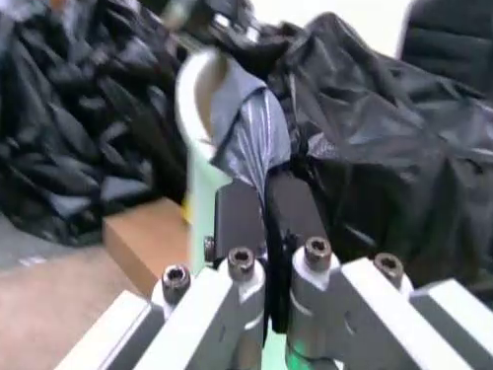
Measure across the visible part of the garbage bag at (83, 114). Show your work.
Real size ≈ 41.4 cm
Opposite edges: (1, 108), (174, 121)
Size in pixels = √((174 - 1)² + (121 - 108)²) = 173 px
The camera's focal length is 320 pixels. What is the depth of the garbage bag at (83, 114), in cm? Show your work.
Depth = focal length · real size / size in pixels = 320 · 41.4 / 173 = 76.6 cm
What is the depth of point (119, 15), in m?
0.80
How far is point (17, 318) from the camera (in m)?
0.54
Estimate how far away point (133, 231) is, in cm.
69.9
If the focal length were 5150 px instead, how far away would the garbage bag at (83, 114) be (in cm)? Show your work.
Depth = focal length · real size / size in pixels = 5150 · 41.4 / 173 = 1232.4 cm
